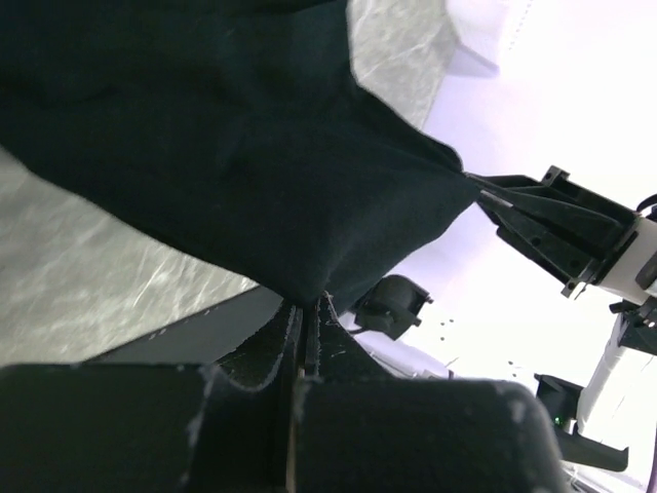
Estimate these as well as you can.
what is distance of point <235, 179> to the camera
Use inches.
8.4 inches
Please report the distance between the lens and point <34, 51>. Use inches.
6.4 inches
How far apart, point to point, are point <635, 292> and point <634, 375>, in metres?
0.195 metres
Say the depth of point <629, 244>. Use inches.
11.4 inches
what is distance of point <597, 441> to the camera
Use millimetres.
494 millimetres
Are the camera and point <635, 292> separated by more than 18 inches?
nope
